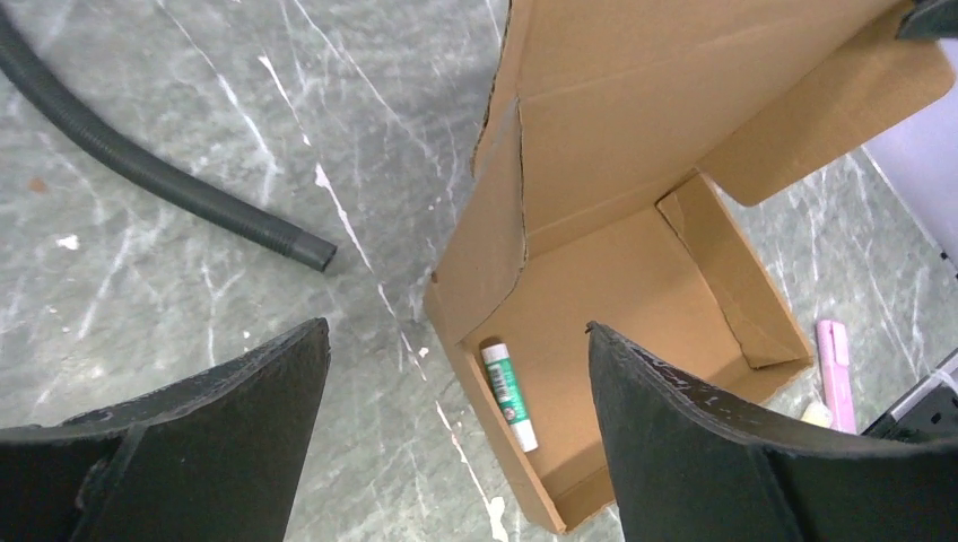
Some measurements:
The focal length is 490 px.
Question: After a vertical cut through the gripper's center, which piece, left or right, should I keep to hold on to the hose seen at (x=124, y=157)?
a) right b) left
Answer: b

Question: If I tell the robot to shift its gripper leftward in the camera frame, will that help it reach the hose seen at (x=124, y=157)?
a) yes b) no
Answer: a

